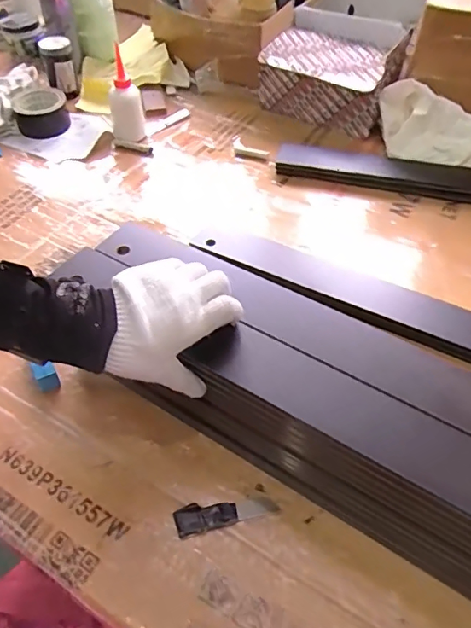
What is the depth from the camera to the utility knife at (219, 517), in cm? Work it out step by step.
Opposite edges: (175, 528), (274, 501)
Actual span across the view ≈ 9.9 cm
Apparent span = √((274 − 175)² + (528 − 501)²) = 103 px
Focal length ≈ 490 px
Distance = focal length × actual span ÷ apparent span = 490 × 9.9 ÷ 103 = 47.1 cm
